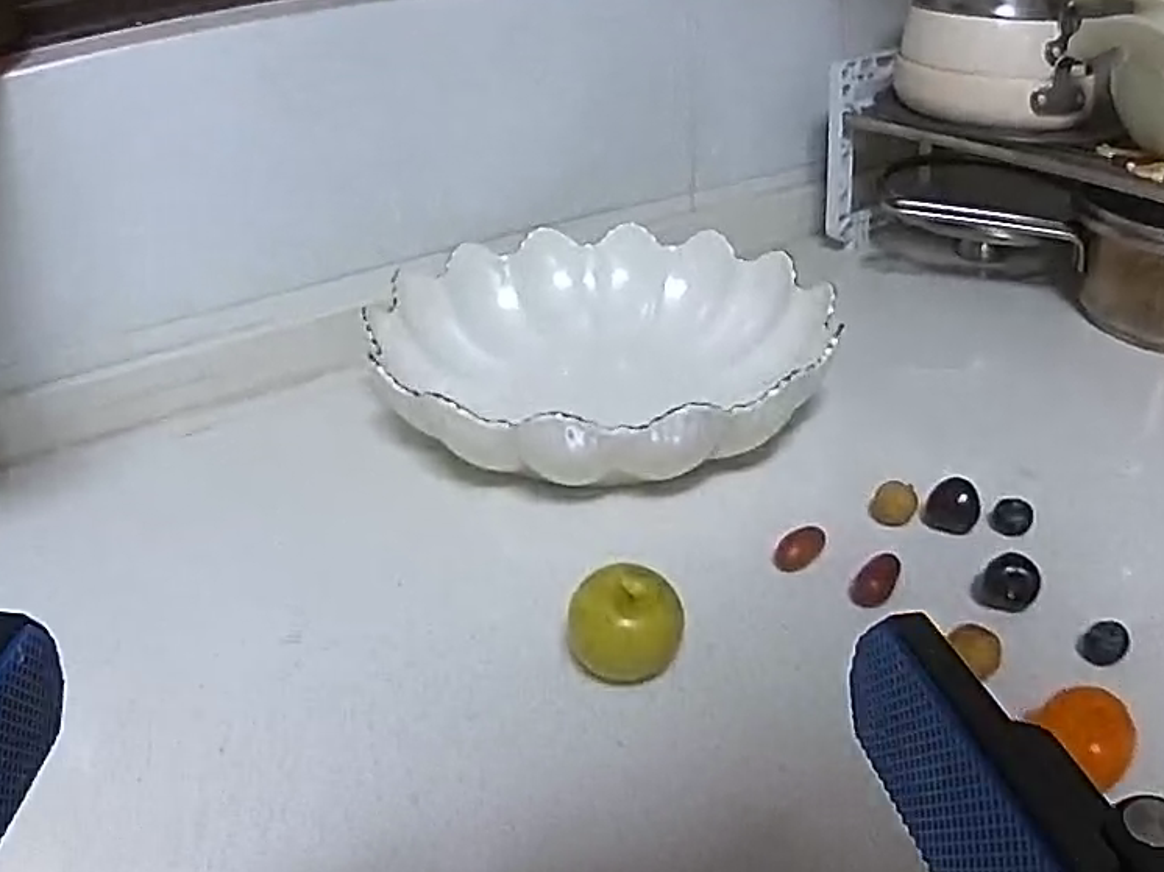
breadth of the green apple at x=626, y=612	5 centimeters.
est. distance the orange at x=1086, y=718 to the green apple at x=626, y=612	19 centimeters.
